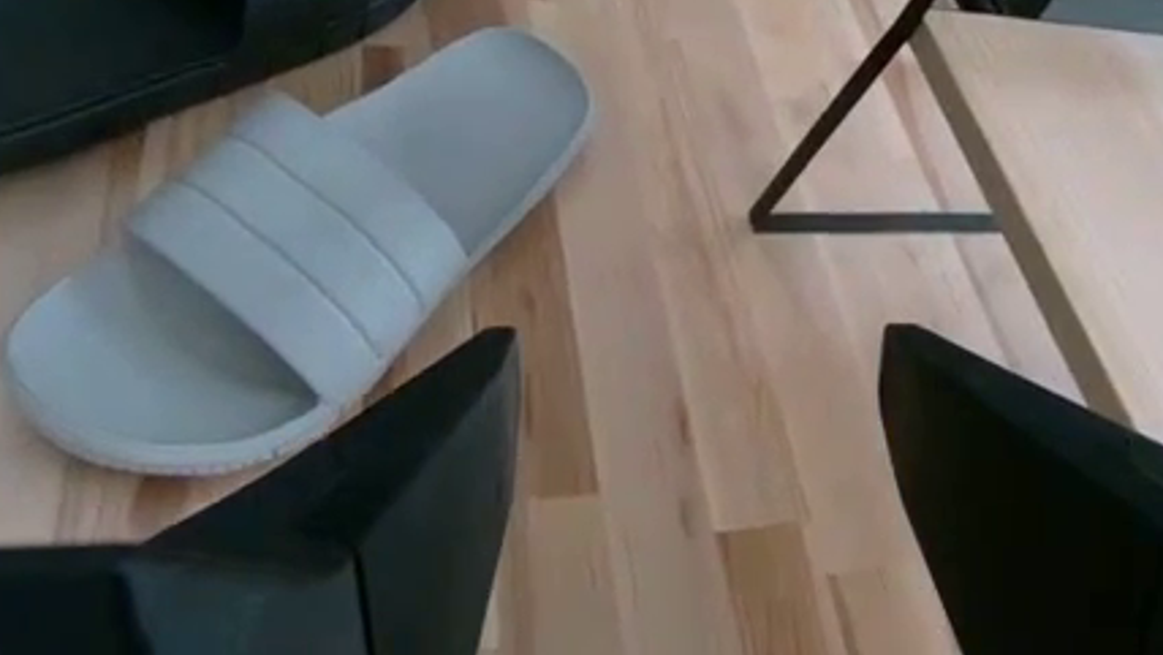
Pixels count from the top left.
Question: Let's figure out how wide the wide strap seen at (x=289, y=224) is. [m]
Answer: 0.093

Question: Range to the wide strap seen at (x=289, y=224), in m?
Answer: 0.298

